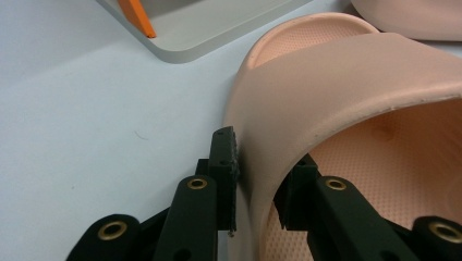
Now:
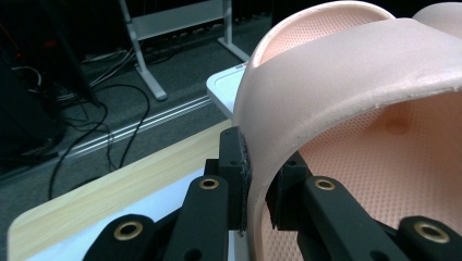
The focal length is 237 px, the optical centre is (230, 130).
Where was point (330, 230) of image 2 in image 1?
on the gripper
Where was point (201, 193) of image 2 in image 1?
on the gripper
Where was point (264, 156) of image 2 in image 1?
moved
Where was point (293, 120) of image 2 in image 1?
moved
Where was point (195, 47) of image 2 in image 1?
out of view
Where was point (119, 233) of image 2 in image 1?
on the gripper
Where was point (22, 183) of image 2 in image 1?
out of view
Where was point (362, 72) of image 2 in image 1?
moved
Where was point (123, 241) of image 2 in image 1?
on the gripper
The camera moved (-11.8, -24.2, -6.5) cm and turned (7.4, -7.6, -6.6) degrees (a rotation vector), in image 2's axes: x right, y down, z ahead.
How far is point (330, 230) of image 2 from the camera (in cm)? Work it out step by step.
Same point in image 1: it moves with the camera, so can't triangulate
Depth by eye: about 5.6 cm
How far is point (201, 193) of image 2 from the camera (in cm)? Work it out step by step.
Same point in image 1: it moves with the camera, so can't triangulate
Depth by eye: about 6.9 cm
